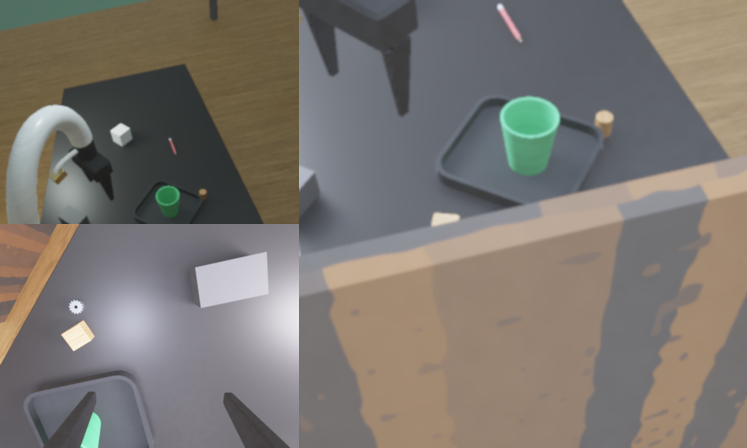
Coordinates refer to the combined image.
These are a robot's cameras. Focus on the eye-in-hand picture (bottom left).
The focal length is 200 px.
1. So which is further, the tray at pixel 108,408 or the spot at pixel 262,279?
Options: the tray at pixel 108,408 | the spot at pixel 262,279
the tray at pixel 108,408
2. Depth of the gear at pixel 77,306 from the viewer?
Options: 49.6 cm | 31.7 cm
31.7 cm
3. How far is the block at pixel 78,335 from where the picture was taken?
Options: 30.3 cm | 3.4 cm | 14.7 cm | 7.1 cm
30.3 cm
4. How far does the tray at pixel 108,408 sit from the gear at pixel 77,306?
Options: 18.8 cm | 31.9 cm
18.8 cm
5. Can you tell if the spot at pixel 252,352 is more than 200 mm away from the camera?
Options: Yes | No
Yes
